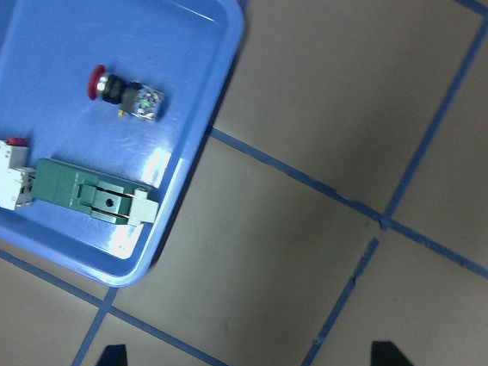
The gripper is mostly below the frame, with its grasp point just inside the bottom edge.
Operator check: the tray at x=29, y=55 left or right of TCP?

left

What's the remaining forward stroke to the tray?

30.2 centimeters

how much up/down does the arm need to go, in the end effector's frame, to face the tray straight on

up 19.3 centimeters

